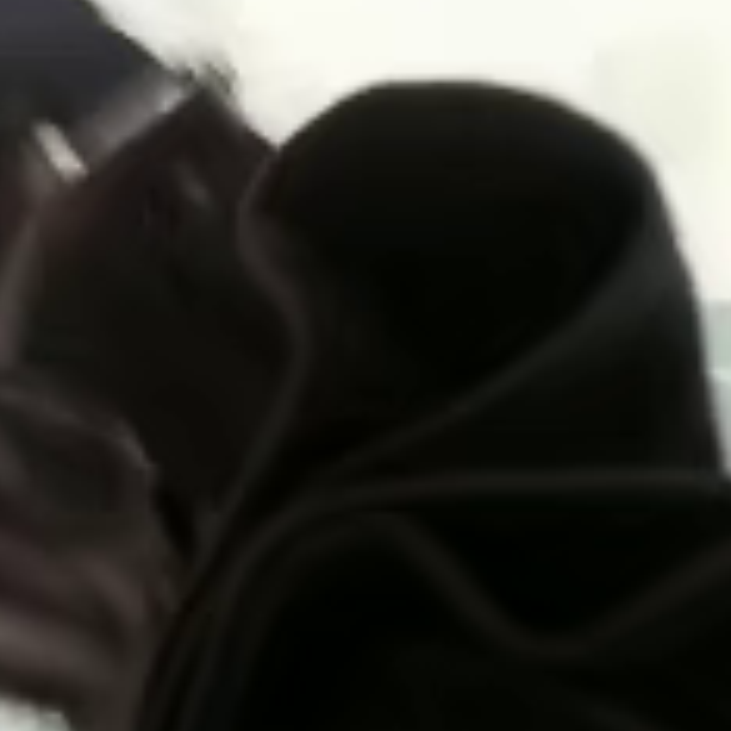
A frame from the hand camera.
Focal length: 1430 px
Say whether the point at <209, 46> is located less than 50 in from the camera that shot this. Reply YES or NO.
YES
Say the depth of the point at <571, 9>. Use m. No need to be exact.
around 0.45 m
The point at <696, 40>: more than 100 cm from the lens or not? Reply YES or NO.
NO
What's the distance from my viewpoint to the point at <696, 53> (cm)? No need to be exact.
around 43 cm
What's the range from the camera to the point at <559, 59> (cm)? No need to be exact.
around 45 cm
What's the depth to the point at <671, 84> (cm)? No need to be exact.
around 43 cm
